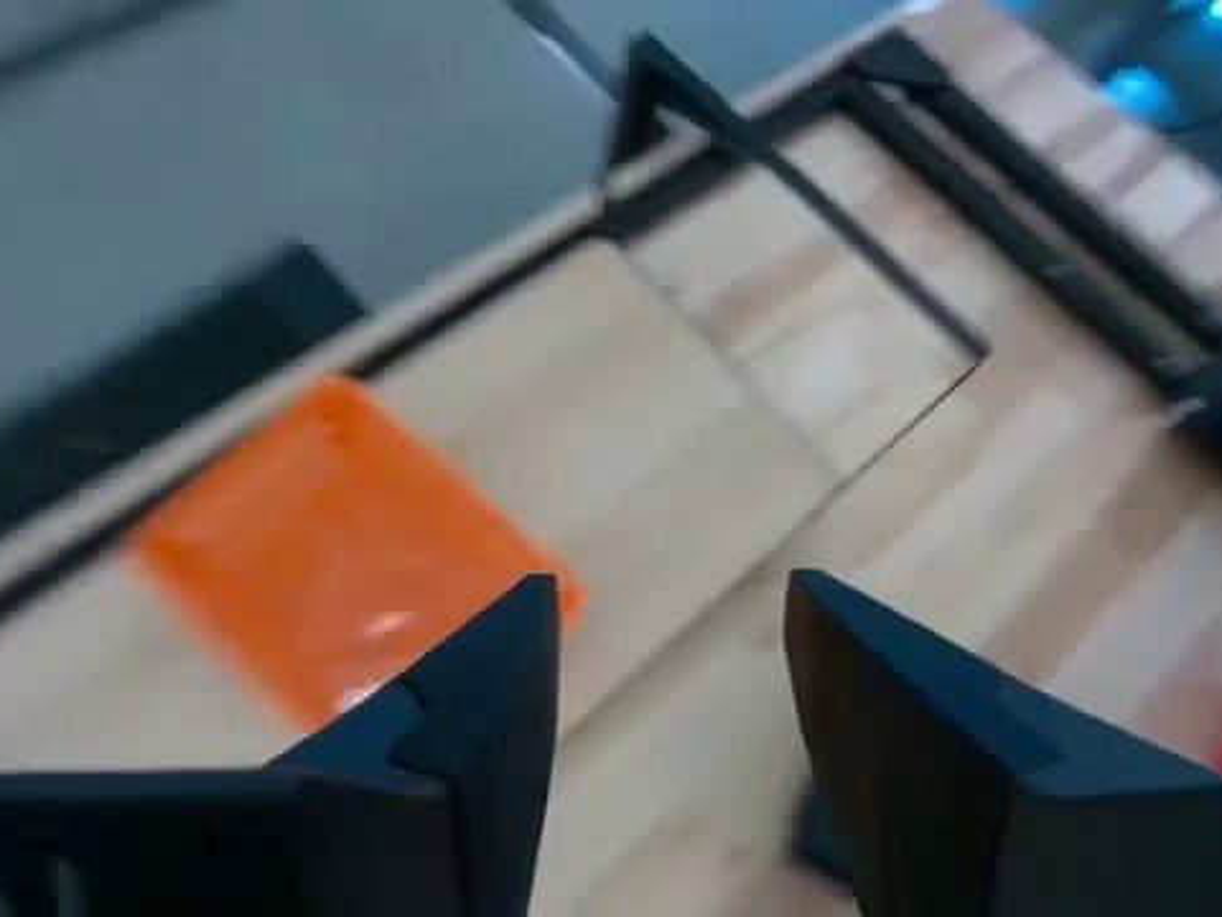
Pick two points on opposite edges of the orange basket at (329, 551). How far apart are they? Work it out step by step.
Real size ~ 12.8 cm
Opposite edges: (254, 682), (455, 469)
Size in the image = sqrt((455 - 254)**2 + (682 - 469)**2) = 293 px
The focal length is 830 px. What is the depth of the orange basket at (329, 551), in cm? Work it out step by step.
Distance from the camera = focal length * real size / size in the image = 830 * 12.8 / 293 = 36.3 cm
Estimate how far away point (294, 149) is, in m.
1.539
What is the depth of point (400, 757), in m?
0.060
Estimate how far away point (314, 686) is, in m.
0.373
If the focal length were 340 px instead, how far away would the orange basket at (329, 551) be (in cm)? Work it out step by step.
Distance from the camera = focal length * real size / size in the image = 340 * 12.8 / 293 = 14.9 cm
